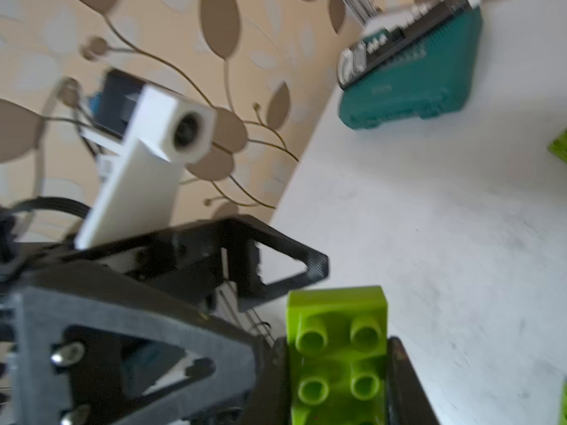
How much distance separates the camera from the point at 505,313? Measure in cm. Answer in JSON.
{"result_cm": 27.6}

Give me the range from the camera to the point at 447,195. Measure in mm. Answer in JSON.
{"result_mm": 368}

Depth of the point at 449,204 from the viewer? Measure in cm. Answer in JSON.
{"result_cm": 36.2}

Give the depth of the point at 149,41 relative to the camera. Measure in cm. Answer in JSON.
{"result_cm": 57.4}

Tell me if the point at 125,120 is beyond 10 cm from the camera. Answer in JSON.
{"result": true}

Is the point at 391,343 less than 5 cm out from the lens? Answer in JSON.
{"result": false}

